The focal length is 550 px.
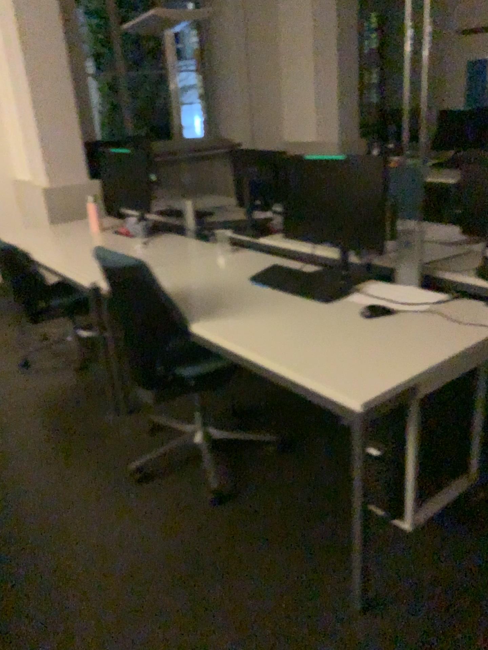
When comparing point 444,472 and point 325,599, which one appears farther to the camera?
point 444,472

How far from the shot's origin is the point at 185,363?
2266mm

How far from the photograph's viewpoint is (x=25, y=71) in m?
3.96

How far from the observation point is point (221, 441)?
2457 millimetres

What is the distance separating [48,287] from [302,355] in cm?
230

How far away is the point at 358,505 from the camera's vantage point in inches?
68.4

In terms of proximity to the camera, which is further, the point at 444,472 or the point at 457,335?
the point at 444,472

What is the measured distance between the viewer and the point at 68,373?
3283 millimetres

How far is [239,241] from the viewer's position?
3.03 meters

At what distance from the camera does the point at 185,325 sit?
198cm

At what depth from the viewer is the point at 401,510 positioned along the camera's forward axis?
1.75 m

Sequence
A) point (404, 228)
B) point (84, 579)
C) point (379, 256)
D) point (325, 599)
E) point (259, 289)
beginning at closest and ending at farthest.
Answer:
point (325, 599) → point (84, 579) → point (379, 256) → point (259, 289) → point (404, 228)

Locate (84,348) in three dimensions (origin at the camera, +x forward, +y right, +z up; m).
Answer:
(3.54, -1.03, -0.19)

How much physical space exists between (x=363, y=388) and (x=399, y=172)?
224cm

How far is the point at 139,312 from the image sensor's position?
195cm

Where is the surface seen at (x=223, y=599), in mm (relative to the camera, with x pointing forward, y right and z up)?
(1719, -60, -884)

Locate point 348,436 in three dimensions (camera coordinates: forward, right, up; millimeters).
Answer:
(2178, 419, -473)

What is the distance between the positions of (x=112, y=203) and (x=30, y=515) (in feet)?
7.06

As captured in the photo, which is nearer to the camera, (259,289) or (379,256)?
(379,256)

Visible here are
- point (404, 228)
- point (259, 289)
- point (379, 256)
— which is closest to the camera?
point (379, 256)

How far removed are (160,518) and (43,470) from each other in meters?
0.68

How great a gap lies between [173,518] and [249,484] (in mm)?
335

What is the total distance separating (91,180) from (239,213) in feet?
4.54
